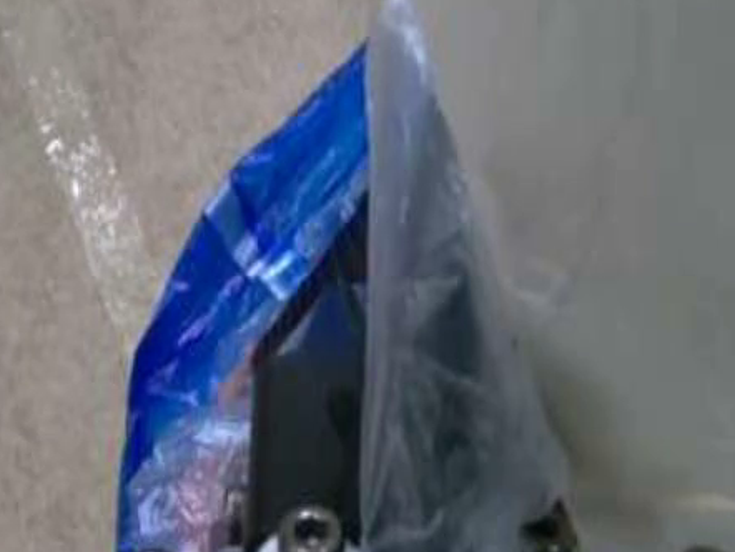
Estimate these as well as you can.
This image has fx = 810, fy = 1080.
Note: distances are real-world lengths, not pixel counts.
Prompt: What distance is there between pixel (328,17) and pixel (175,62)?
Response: 13.9 centimetres.

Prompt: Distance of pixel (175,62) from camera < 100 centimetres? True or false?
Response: True.

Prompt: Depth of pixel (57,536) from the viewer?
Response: 44.9 centimetres.

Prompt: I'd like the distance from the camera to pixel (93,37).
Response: 62.2 centimetres.

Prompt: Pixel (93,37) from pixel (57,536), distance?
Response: 30.5 centimetres.

